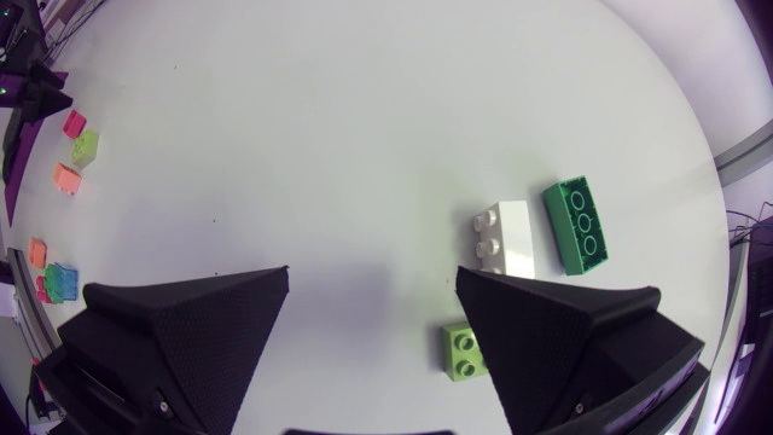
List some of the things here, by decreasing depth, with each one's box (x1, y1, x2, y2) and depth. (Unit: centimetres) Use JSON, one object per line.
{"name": "teal toy brick", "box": [542, 176, 609, 276], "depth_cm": 14.7}
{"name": "white toy brick", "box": [473, 201, 535, 278], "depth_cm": 13.2}
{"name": "teal toy brick", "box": [441, 321, 488, 382], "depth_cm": 12.7}

